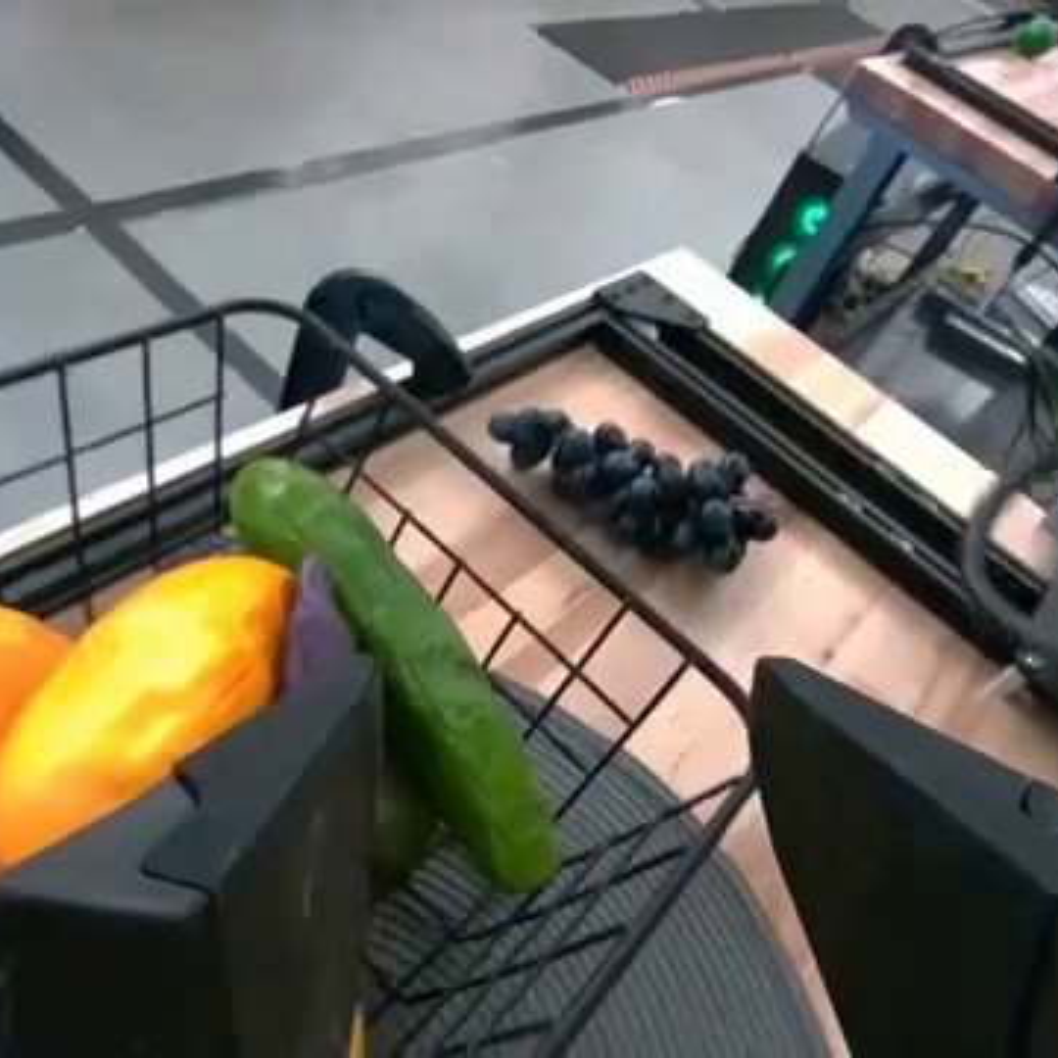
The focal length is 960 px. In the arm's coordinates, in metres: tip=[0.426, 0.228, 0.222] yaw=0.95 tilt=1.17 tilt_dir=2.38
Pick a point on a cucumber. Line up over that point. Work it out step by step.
Cucumber: pixel (404, 677)
Going straight down, the gripper lands: below the image
Offset right in the image ≈ 0.006 m
Offset up in the image ≈ 0.110 m
Image right, in the arm's axes = (cos(yaw), sin(yaw)) = (cos(0.95), sin(0.95)) = (0.582, 0.813)
Image up, in the arm's axes = (-sin(yaw), cos(yaw)) = (-0.813, 0.582)
Move = offset right · image right + offset up · image up = 0.006 · (0.582, 0.813) + 0.110 · (-0.813, 0.582) = (-0.086, 0.069) m
Goal = tip + move = (0.426, 0.228) + (-0.086, 0.069) = (0.340, 0.297) m
Length of the move = √((-0.086)² + 0.069²) = 0.110 m
Lined up already (within 0.02 m)? 0.110 ≥ 0.02, so no
